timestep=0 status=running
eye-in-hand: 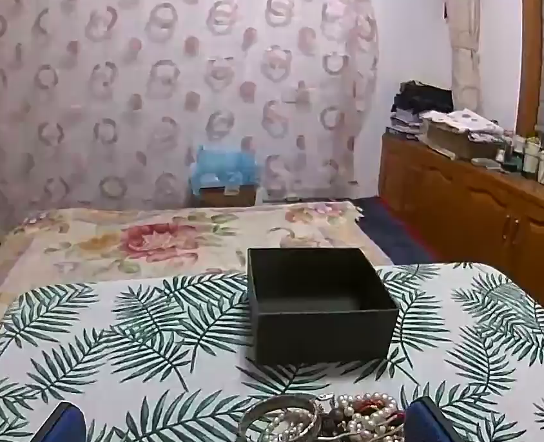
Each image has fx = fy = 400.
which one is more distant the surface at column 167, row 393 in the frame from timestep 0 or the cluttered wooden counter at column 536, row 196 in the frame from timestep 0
The cluttered wooden counter at column 536, row 196 in the frame from timestep 0.
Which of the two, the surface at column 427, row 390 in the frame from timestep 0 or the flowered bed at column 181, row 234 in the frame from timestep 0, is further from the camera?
The flowered bed at column 181, row 234 in the frame from timestep 0.
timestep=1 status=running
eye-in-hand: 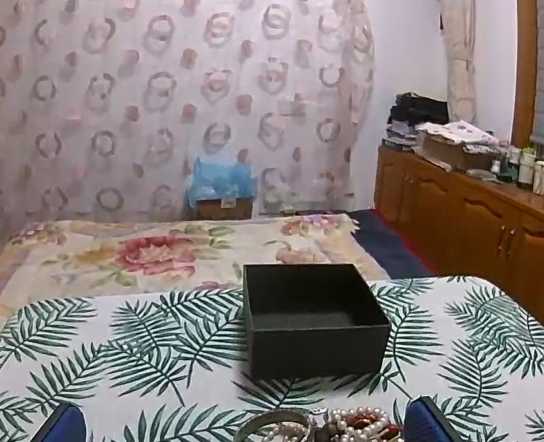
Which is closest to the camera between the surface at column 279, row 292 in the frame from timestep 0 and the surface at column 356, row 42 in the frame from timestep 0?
The surface at column 279, row 292 in the frame from timestep 0.
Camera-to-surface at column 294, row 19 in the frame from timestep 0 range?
204.4cm.
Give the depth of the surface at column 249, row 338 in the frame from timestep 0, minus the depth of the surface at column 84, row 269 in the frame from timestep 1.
-75.5cm.
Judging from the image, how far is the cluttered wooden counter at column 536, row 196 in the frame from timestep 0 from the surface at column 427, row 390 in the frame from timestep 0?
136.5cm.
